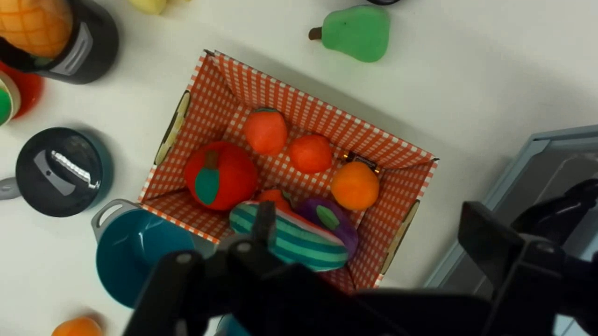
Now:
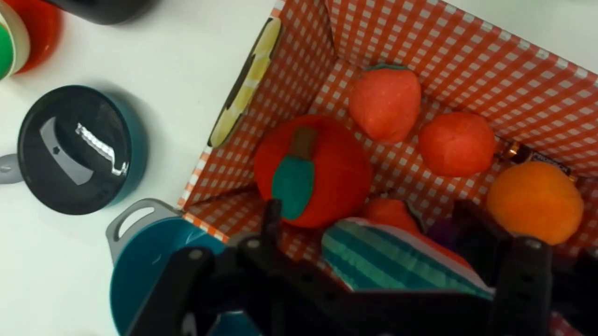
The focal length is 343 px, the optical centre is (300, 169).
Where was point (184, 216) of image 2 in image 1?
[142, 206]
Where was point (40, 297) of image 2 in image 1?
[35, 283]
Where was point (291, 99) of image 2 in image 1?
[208, 131]
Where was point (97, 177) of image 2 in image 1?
[78, 191]
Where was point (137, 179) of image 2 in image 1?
[107, 189]
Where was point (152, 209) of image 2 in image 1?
[121, 205]
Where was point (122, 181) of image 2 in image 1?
[96, 193]
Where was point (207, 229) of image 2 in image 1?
[157, 213]
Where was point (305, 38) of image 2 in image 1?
[212, 96]
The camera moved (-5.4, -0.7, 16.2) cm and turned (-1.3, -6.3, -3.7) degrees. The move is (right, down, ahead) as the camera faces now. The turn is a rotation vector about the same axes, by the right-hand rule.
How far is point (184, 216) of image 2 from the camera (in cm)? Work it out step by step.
In image 1: (142, 206)
Lens distortion: small
Without the rotation = (142, 206) rotated by (1.3, 6.3, 3.7) degrees = (184, 188)
Shift in y = 188 − 216 = -28 px
Pixels from centre = 188 − 169 = 19 px
Depth = (focal length × move down − pixels from centre × move ahead) ÷ shift = (343 × (-0.7) − 19 × 16.2) ÷ (-28) = (-240.1 − 307.8) ÷ (-28) = -547.9 ÷ (-28) = 19.6 cm
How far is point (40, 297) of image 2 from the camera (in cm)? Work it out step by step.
In image 1: (35, 283)
Lens distortion: small
Without the rotation = (35, 283) rotated by (1.3, 6.3, 3.7) degrees = (86, 252)
Shift in x = 86 − 40 = 46 px
Pixels from centre = 86 − 300 = -214 px
Depth = (focal length × move right − pixels from centre × move ahead) ÷ shift = (343 × (-5.4) − (-214) × 16.2) ÷ 46 = (-1852.2 − (-3466.8)) ÷ 46 = 1614.6 ÷ 46 = 35.1 cm
